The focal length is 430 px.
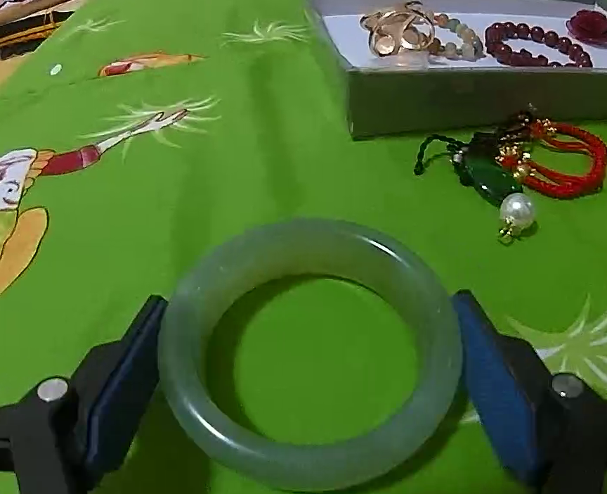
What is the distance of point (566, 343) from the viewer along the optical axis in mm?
115

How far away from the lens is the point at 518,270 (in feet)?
0.45

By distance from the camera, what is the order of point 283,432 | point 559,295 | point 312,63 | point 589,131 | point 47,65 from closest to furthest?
1. point 283,432
2. point 559,295
3. point 589,131
4. point 312,63
5. point 47,65

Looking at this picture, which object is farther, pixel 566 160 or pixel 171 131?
pixel 171 131

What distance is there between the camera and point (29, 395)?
0.230ft

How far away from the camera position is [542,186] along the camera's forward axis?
6.18 inches

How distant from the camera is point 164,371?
0.10 m

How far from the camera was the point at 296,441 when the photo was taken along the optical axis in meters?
0.10

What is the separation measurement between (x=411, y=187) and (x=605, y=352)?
0.317 ft

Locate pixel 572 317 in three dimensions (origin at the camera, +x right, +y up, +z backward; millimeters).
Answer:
(87, -26, -121)

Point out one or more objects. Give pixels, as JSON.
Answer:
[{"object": "jade bangle", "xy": [308, 352]}]

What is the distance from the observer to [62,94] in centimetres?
24.0

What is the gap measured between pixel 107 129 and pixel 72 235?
7.7 centimetres

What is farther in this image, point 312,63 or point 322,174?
point 312,63

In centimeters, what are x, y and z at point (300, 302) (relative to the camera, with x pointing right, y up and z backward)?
(-0.1, -1.7, -13.3)

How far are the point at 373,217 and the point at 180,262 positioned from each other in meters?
0.07

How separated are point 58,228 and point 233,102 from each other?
110 mm

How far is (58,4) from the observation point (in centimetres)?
83.8
